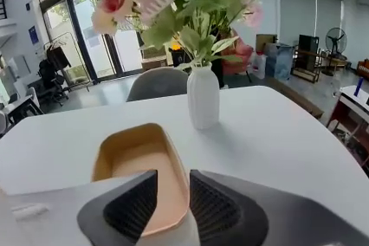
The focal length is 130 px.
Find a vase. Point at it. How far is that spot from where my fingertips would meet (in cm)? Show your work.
Where the fingertips would meet: pixel (164, 166), depth ≈ 10.7 cm
Vase: pixel (203, 96), depth ≈ 21.8 cm
Ahead = object depth - fingertip depth = 21.8 - 10.7 = 11.1 cm
Right of the fingertips ≈ 6.0 cm
Down from the fingertips ≈ -6.8 cm
Distance = √(ahead² + right² + down²) = √(11.1² + 6.0² + (-6.8)²) = 14.3 cm
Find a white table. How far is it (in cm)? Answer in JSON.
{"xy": [285, 143], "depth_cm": 19.1}
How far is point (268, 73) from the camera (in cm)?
266.1
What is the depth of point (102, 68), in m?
3.277
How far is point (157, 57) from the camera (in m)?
2.560
